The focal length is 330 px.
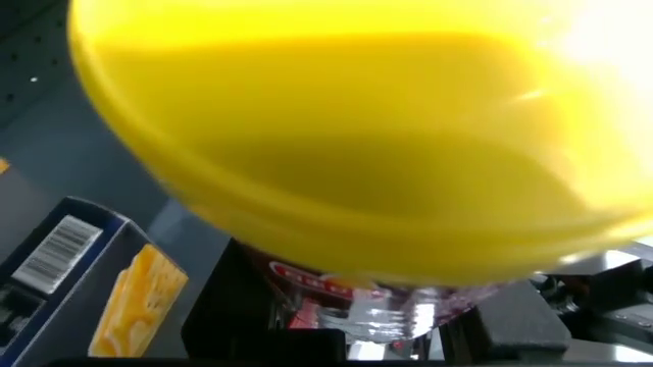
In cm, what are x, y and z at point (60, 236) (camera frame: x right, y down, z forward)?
(-11.3, 2.0, 14.0)

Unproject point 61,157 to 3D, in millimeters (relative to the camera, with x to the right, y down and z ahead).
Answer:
(-211, -24, 263)

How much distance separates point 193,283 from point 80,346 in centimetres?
9.0

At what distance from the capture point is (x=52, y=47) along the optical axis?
11.78 inches

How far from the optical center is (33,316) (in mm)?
125

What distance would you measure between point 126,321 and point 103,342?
0.014 m

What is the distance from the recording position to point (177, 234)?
0.823ft

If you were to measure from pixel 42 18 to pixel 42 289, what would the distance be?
0.277 meters

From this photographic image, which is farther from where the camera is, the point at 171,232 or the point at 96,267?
the point at 171,232

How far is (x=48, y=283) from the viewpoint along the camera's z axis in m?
0.131

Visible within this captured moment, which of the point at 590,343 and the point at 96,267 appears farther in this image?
the point at 590,343

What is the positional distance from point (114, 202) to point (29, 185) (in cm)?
6.2

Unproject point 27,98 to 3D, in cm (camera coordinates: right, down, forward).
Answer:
(-26.0, -7.8, 28.7)

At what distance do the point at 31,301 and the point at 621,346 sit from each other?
0.470 metres

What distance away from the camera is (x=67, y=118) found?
11.19 inches

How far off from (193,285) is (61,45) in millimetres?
263

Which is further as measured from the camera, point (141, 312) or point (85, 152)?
point (85, 152)

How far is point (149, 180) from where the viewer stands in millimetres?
270

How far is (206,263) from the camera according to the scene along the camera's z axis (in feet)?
0.797

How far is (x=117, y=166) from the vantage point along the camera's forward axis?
0.882 ft

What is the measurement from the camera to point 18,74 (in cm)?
28.2
